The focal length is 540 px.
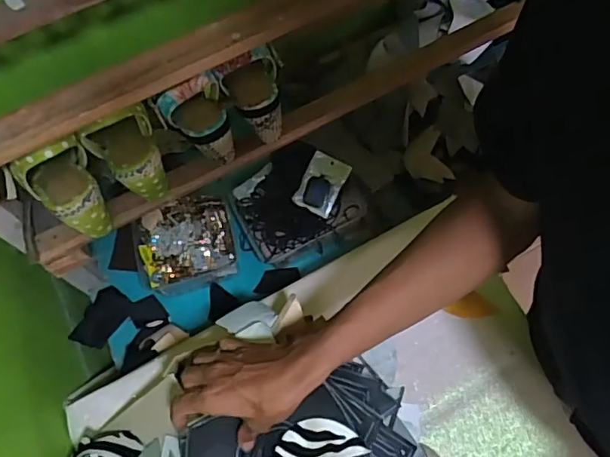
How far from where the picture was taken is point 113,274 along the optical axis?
961mm

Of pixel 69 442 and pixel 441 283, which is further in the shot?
pixel 69 442

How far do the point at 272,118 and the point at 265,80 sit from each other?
52 millimetres

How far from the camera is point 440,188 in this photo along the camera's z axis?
94.5 centimetres

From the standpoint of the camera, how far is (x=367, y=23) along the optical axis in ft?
3.608

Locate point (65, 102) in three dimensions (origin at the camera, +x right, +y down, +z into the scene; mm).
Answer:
(-240, -127, 556)

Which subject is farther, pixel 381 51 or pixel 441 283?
pixel 381 51

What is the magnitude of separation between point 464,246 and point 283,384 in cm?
20.7

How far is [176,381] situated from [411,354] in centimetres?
31.2

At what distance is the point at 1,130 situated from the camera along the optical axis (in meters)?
0.543

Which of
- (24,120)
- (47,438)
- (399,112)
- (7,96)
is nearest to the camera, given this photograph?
(24,120)

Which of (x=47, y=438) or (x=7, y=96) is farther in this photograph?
(x=7, y=96)

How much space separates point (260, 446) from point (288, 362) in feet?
0.422

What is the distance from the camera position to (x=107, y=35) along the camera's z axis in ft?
2.899

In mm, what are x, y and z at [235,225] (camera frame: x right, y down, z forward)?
(-118, -6, 921)

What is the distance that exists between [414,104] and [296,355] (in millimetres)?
657

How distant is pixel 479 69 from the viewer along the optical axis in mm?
1023

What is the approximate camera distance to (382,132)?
1.059m

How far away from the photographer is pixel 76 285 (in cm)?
95.5

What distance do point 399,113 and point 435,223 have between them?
581mm

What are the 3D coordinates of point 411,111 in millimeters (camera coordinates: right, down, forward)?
(203, -223, 1015)

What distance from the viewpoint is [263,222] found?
0.916 m

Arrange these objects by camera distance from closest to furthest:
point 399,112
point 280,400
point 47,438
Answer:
point 280,400 → point 47,438 → point 399,112
